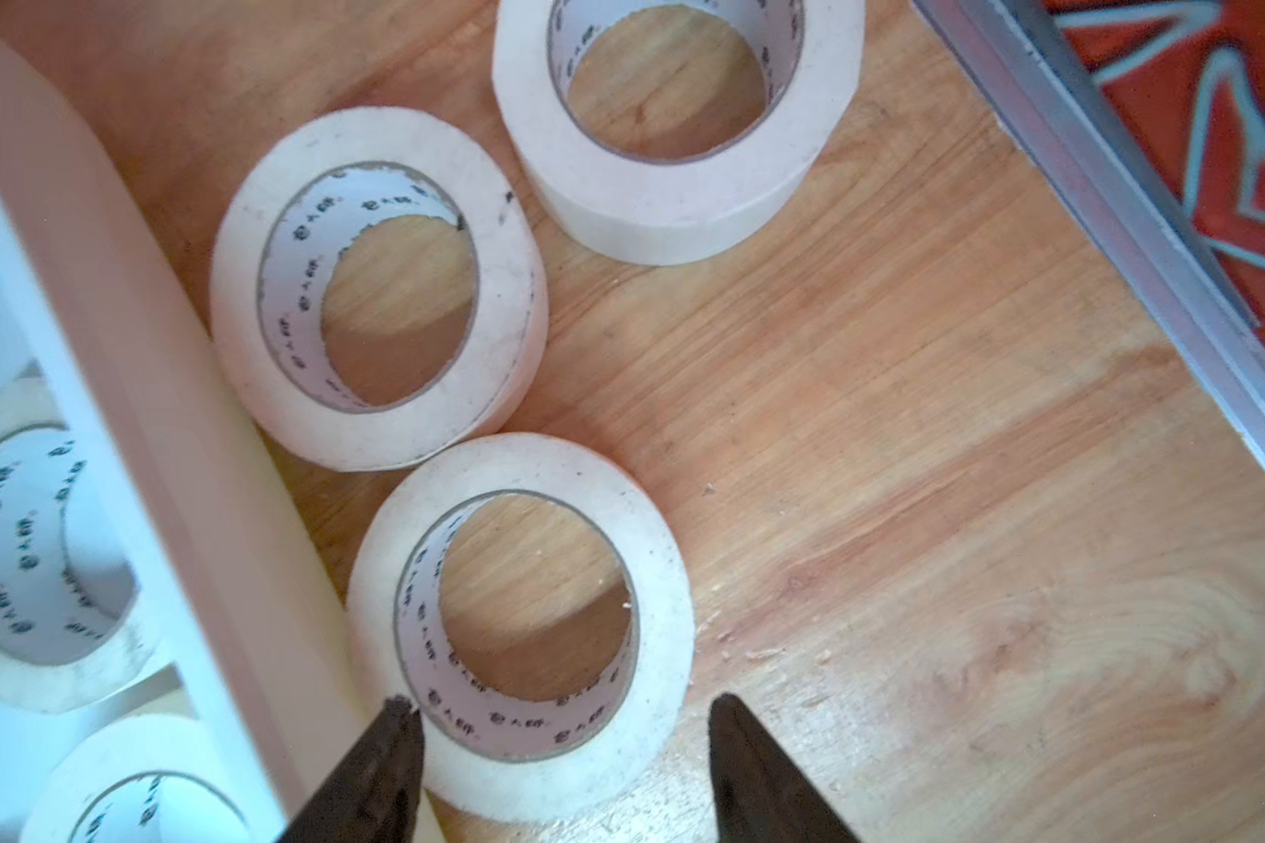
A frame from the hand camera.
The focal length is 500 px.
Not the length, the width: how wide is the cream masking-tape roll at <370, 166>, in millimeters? 115 mm
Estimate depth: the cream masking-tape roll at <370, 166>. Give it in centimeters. 17.5 cm
